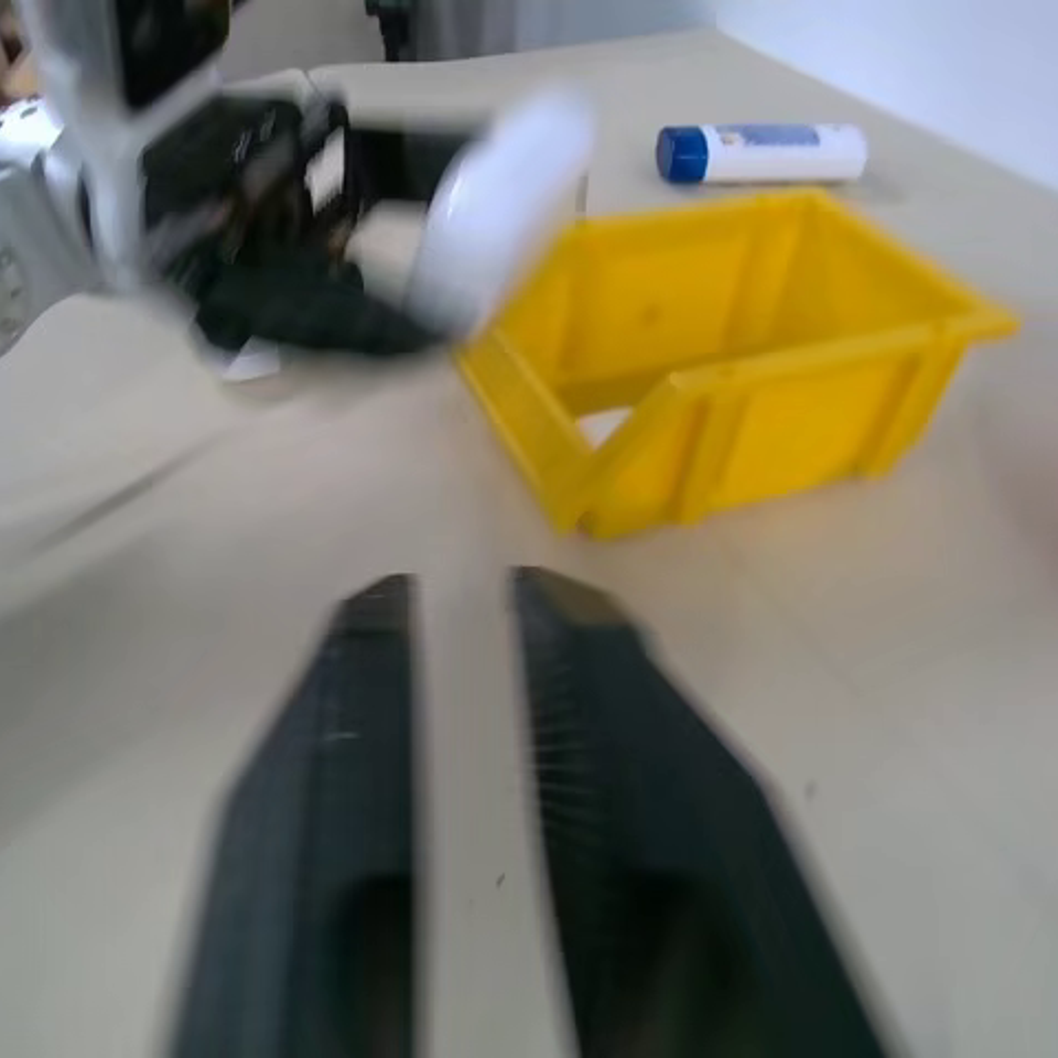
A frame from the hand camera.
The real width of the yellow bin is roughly 122 mm.
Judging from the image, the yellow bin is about 186 mm long.
